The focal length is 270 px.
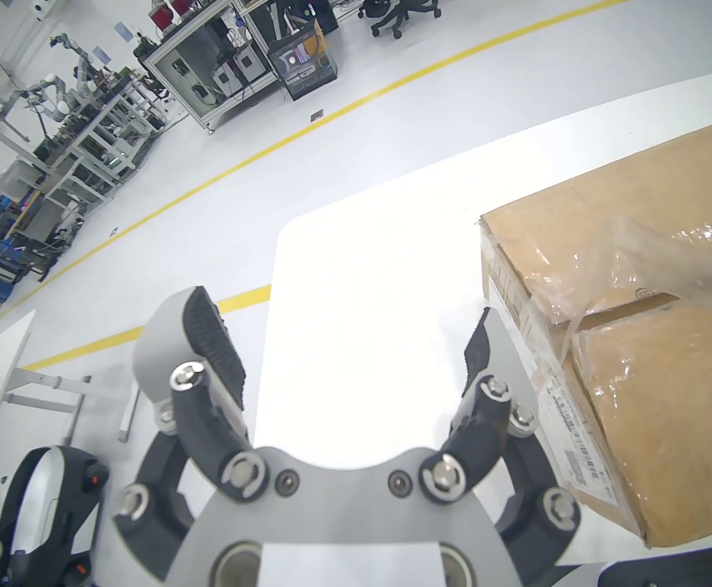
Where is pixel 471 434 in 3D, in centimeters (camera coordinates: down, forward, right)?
(3.9, 7.3, 3.5)

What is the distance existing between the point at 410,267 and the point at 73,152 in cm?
508.4

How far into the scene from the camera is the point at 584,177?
8.15 inches

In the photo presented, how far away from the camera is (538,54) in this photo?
55.45 inches

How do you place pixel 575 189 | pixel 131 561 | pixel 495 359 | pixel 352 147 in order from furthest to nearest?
pixel 352 147 → pixel 131 561 → pixel 575 189 → pixel 495 359

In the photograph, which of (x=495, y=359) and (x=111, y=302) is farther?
(x=111, y=302)

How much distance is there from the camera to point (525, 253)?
20.4 cm

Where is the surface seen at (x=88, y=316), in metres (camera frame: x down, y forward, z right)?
(0.186, 2.254, -2.313)

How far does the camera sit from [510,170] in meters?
0.434

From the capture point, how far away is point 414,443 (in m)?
0.323

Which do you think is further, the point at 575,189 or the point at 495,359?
the point at 575,189

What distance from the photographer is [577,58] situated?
1.284 metres

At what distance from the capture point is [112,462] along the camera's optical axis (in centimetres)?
132.7

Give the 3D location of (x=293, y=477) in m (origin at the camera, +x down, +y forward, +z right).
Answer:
(0.044, 0.063, -0.013)

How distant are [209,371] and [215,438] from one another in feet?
0.078

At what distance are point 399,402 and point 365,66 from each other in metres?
2.728

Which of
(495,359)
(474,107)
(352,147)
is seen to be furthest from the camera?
(352,147)

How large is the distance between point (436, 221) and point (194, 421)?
45.7 cm

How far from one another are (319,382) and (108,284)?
2.906 metres

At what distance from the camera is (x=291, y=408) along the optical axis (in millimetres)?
412

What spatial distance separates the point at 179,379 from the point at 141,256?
285.7 centimetres

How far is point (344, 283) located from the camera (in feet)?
1.568

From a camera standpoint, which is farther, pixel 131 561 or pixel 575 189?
pixel 131 561
